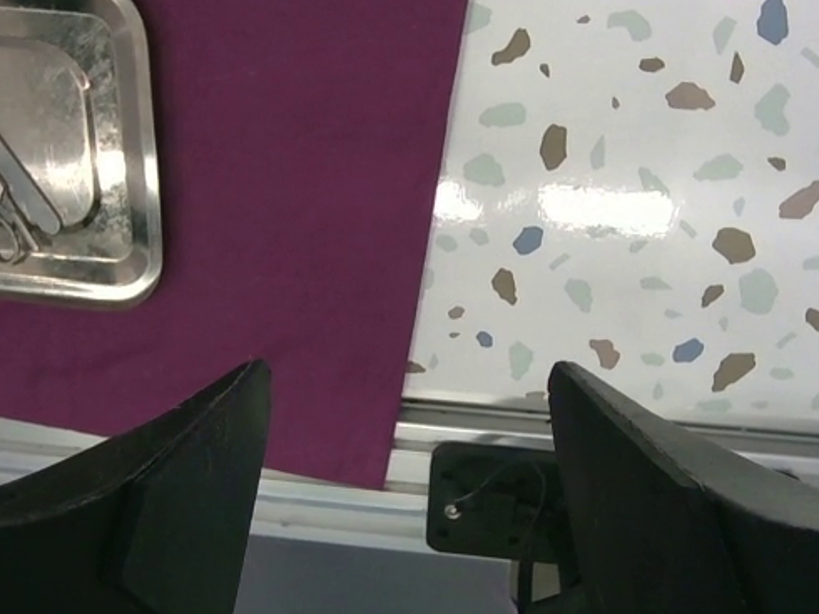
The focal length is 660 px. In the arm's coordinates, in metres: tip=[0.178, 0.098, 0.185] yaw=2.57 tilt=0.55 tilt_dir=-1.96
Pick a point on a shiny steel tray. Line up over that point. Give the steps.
Shiny steel tray: at (42, 35)
Where the gripper would land: (452, 212)
Gap right in the picture: about -0.191 m
Gap up in the picture: about 0.081 m
Picture right, in the arm's axes = (cos(yaw), sin(yaw)) = (cos(2.57), sin(2.57)) = (-0.841, 0.541)
Picture up, in the arm's axes = (-sin(yaw), cos(yaw)) = (-0.541, -0.841)
Move = gap right * picture right + gap up * picture up = -0.191 * (-0.841, 0.541) + 0.081 * (-0.541, -0.841) = (0.117, -0.171) m
New position = tip + move = (0.178, 0.098) + (0.117, -0.171) = (0.295, -0.073) m
Distance to move = sqrt(0.117^2 + (-0.171)^2) = 0.207 m
Already lined up (within 0.02 m)? 0.207 >= 0.02, so no
